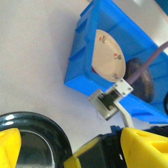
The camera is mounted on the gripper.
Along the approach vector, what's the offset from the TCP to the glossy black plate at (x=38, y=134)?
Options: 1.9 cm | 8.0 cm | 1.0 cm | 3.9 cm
8.0 cm
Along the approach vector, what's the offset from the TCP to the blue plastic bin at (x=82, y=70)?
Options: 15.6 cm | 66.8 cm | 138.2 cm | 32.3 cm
15.6 cm
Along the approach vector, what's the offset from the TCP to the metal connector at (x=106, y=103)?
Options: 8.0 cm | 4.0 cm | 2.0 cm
8.0 cm
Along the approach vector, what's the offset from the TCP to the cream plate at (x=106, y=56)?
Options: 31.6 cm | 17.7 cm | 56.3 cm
31.6 cm
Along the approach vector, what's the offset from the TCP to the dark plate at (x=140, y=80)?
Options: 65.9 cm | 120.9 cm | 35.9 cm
35.9 cm
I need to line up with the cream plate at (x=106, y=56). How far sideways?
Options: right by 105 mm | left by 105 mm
right by 105 mm
